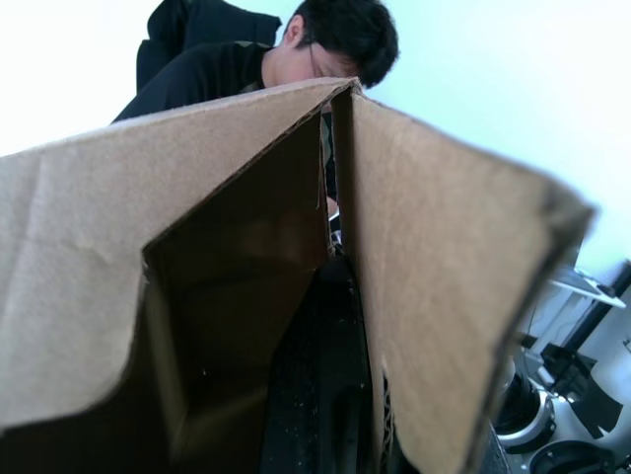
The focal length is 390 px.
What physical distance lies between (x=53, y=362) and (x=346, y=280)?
0.203 ft

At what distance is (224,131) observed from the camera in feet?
0.190

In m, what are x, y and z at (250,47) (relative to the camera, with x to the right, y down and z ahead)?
(-0.147, -0.412, 0.862)

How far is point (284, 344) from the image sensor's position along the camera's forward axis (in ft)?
0.236

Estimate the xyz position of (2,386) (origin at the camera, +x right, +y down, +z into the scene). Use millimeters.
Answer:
(-62, 30, 76)

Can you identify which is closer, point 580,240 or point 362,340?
point 580,240

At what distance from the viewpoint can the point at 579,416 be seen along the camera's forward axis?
33.2 cm

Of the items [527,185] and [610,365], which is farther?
[610,365]

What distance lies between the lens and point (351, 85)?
77mm

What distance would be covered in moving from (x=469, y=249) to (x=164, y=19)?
1026 mm

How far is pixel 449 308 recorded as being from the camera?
60mm

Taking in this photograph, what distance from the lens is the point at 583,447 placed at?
0.314 meters

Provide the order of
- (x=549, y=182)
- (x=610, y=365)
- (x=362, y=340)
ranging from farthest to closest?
(x=610, y=365) → (x=362, y=340) → (x=549, y=182)

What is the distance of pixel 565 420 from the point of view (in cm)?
32.9

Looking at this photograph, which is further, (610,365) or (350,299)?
(610,365)

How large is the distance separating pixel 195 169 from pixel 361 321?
0.131ft

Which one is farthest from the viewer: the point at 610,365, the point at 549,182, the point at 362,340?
the point at 610,365

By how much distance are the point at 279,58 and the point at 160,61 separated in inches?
11.18

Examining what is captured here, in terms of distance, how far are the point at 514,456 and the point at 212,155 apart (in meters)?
0.381

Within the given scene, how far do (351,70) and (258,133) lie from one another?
0.822 metres

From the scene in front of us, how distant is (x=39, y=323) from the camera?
7.9cm

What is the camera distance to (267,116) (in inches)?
2.42

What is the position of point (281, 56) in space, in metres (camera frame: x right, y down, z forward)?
(-0.077, -0.381, 0.838)
